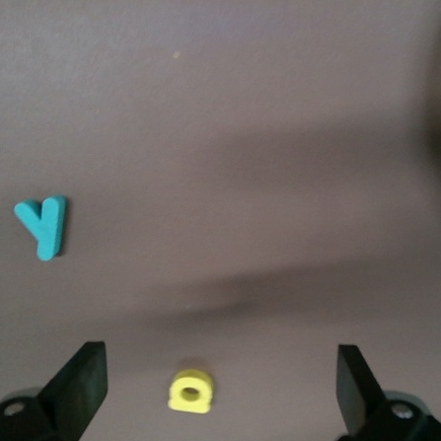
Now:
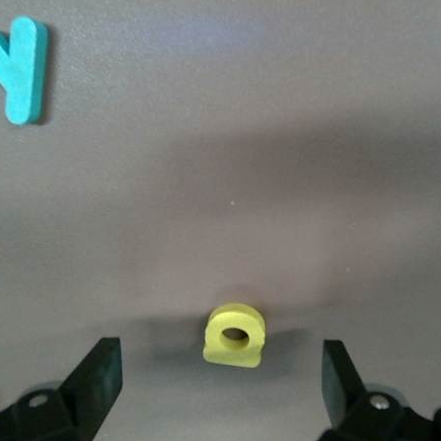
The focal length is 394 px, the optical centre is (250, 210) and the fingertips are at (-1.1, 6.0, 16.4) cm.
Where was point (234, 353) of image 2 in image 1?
[190, 404]
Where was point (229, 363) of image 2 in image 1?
[187, 410]
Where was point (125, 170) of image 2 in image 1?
[121, 286]
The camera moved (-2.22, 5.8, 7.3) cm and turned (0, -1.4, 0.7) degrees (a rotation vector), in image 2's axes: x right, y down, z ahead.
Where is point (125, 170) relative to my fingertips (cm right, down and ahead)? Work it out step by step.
Same point in image 1: (121, 286)
Lens distortion: small
Without the rotation = (121, 286) rotated by (0, 1.4, -0.7) degrees = (133, 287)
Disparity in y = 287 − 170 = 117 px
Pixels from centre = 287 − 210 = 77 px
Depth = (focal length × move down − pixels from centre × move ahead) / disparity = (394 × 5.8 − 77 × 7.3) / 117 = (2285.2 − 562.1) / 117 = 1723.1 / 117 = 14.7 cm
Right of the camera = (x − centre x) × depth / focal length = (125 − 250) × 14.7 / 394 = -4.7 cm
Down from the camera = (y − centre y) × depth / focal length = (170 − 210) × 14.7 / 394 = -1.5 cm
From the fingertips = (right, down, depth) − fingertips = (-4.7, -1.5, 14.7) − (-1.1, 6.0, 16.4) = (-3.6, -7.5, -1.7) cm
Is that point where the fingertips would close? no
